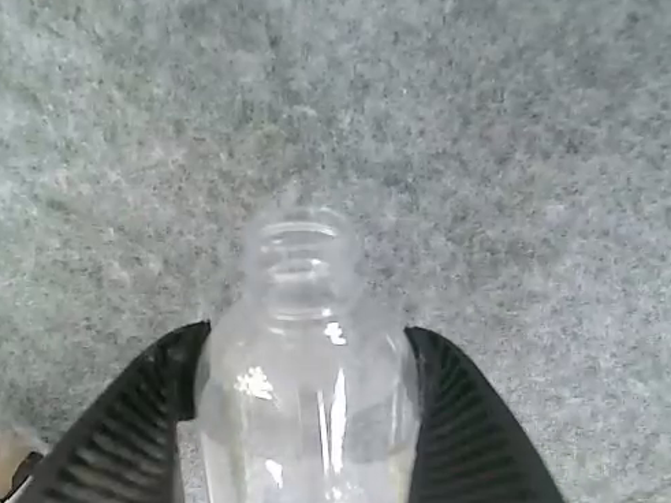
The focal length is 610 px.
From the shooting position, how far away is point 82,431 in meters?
0.093

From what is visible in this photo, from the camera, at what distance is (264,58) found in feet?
0.570

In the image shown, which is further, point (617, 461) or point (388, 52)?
point (617, 461)

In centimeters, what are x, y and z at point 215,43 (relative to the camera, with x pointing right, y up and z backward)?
(-3.4, 5.8, -17.2)

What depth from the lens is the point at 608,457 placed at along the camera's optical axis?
0.755ft

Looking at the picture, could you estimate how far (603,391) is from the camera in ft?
0.722

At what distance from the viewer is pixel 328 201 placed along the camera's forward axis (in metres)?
0.190

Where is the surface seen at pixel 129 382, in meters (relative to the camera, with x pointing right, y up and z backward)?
(-0.035, -0.022, -0.106)

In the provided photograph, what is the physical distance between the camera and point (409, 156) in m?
0.186

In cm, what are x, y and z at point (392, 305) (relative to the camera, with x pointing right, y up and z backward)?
(1.9, -1.8, -20.4)

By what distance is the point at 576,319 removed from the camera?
21.0 centimetres

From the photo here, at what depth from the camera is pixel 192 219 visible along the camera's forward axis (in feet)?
0.622

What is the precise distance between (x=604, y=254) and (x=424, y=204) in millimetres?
63

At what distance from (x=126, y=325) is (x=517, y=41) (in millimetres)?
149

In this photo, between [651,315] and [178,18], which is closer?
[178,18]

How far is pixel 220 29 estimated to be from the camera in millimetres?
171

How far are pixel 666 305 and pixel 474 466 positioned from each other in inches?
5.93

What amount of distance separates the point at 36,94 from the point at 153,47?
1.44 inches

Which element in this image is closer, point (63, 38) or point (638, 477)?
point (63, 38)

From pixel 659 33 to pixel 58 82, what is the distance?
17.2 centimetres

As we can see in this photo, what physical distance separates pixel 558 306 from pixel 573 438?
0.178 feet
